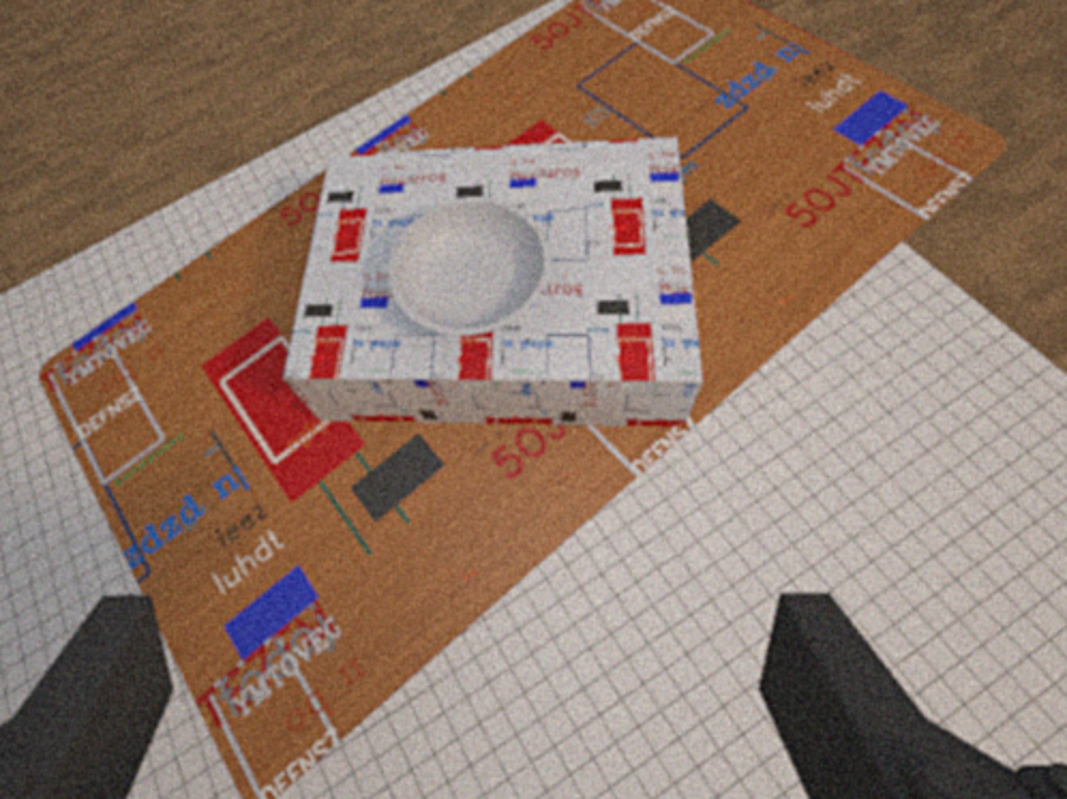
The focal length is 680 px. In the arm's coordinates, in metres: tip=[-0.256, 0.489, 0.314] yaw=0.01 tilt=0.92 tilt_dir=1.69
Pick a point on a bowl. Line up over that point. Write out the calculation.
Bowl: at (470, 266)
Where the gripper would land if lowered vertically: (531, 678)
Error right in the image ≈ -0.016 m
Error up in the image ≈ 0.182 m
Image right, in the arm's axes = (cos(yaw), sin(yaw)) = (cos(0.01), sin(0.01)) = (1.000, 0.010)
Image up, in the arm's axes = (-sin(yaw), cos(yaw)) = (-0.010, 1.000)
Move = error right * image right + error up * image up = -0.016 * (1.000, 0.010) + 0.182 * (-0.010, 1.000) = (-0.018, 0.182) m
Goal = tip + move = (-0.256, 0.489) + (-0.018, 0.182) = (-0.274, 0.671) m
Distance to move = sqrt((-0.018)^2 + 0.182^2) = 0.183 m
Lined up before the move (within 0.02 m)? 0.183 >= 0.02, so no
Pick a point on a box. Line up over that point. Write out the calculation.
Box: at (553, 356)
Where the gripper would land if lowered vertically: (531, 678)
Error right in the image ≈ 0.021 m
Error up in the image ≈ 0.131 m
Image right, in the arm's axes = (cos(yaw), sin(yaw)) = (cos(0.01), sin(0.01)) = (1.000, 0.010)
Image up, in the arm's axes = (-sin(yaw), cos(yaw)) = (-0.010, 1.000)
Move = error right * image right + error up * image up = 0.021 * (1.000, 0.010) + 0.131 * (-0.010, 1.000) = (0.020, 0.131) m
Goal = tip + move = (-0.256, 0.489) + (0.020, 0.131) = (-0.236, 0.620) m
Distance to move = sqrt(0.020^2 + 0.131^2) = 0.133 m
Lined up before the move (within 0.02 m)? 0.133 >= 0.02, so no
